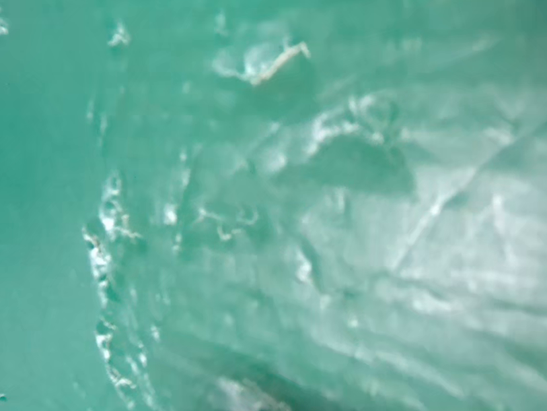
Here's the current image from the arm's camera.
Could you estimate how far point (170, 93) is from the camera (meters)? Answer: 0.080
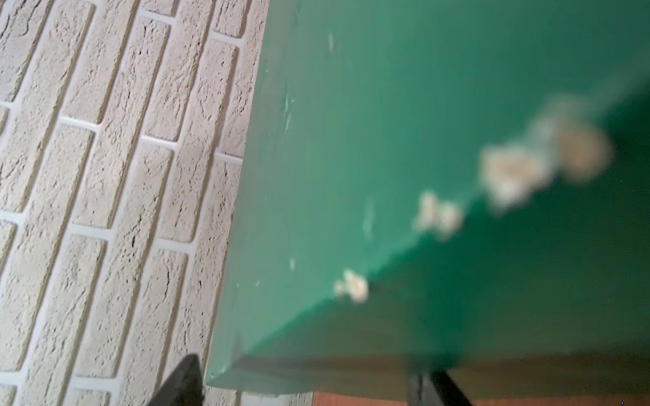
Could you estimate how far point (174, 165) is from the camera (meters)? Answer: 0.443
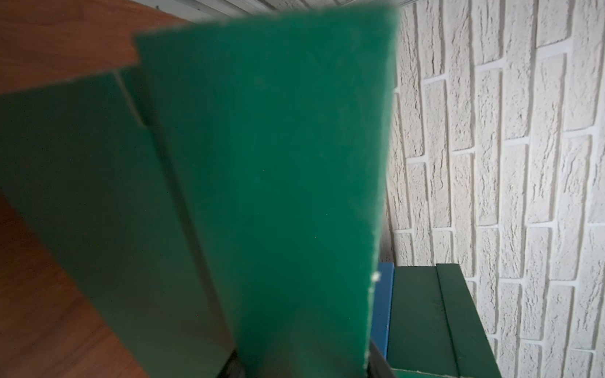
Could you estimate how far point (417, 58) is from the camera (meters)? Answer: 0.518
